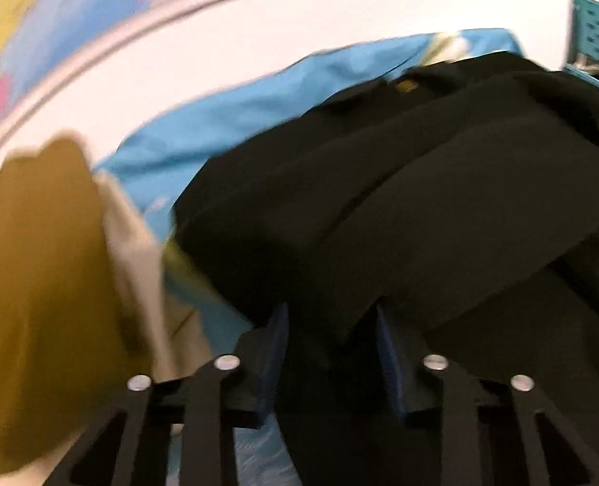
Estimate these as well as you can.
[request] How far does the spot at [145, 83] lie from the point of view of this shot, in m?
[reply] 0.215 metres
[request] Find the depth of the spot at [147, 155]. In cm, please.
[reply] 24.6 centimetres
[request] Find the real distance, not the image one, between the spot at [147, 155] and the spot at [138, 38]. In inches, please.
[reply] 4.4 inches
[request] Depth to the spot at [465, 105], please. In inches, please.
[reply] 5.5 inches
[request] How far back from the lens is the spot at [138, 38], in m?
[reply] 0.182 metres
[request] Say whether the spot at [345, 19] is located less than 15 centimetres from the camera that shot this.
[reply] no
